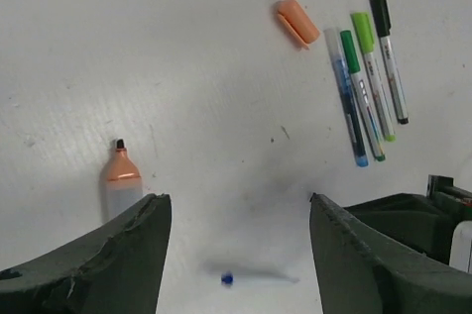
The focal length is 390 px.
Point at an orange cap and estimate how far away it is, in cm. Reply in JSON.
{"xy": [292, 14], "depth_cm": 32.2}
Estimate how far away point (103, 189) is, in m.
0.25
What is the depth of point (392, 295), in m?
0.07
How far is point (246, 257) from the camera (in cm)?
32.2
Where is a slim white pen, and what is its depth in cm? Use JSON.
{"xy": [360, 19], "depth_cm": 38.5}
